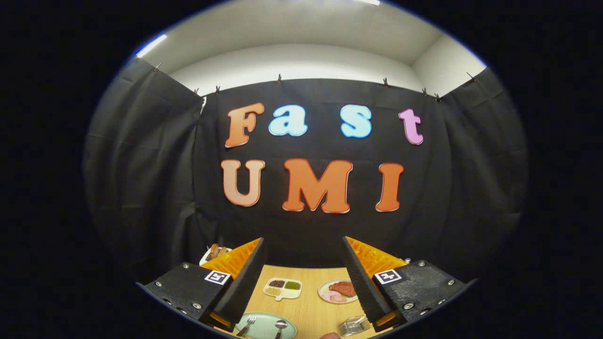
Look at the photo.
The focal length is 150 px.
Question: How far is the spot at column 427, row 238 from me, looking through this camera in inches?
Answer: ~28.7 in

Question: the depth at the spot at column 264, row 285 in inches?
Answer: ~20.2 in

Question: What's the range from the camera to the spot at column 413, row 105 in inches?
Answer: ~29.8 in

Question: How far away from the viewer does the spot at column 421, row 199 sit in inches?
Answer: ~29.3 in

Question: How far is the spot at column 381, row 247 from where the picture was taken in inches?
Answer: ~30.0 in

